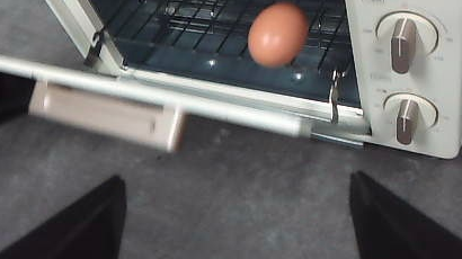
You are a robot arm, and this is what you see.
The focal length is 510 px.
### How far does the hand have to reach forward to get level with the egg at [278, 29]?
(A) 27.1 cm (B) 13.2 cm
A

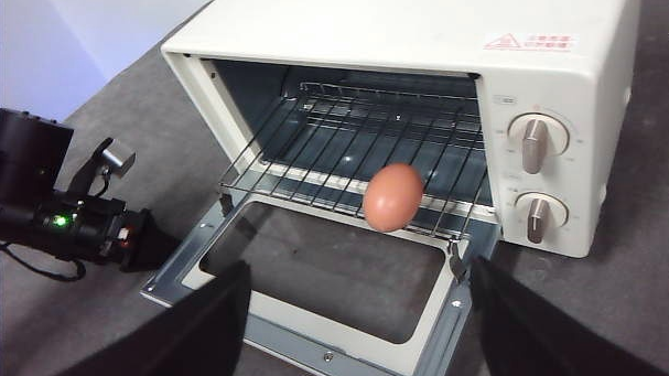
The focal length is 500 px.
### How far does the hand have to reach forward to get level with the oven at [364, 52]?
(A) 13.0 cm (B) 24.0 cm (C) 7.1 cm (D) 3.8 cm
B

